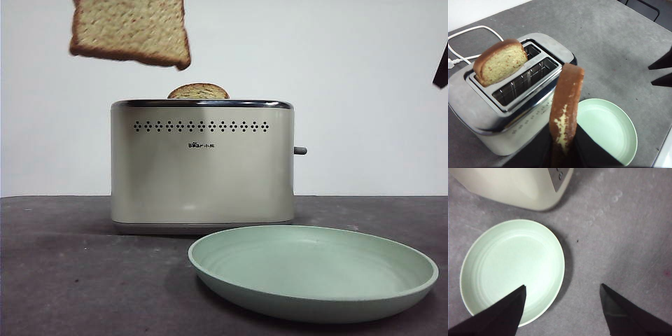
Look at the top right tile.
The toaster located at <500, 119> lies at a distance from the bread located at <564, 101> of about 20.2 centimetres.
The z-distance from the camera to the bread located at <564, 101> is 8.6 centimetres.
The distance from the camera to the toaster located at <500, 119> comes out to 25.5 centimetres.
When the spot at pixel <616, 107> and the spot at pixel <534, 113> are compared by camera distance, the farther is the spot at pixel <616, 107>.
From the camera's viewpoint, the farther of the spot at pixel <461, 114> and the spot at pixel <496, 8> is the spot at pixel <496, 8>.
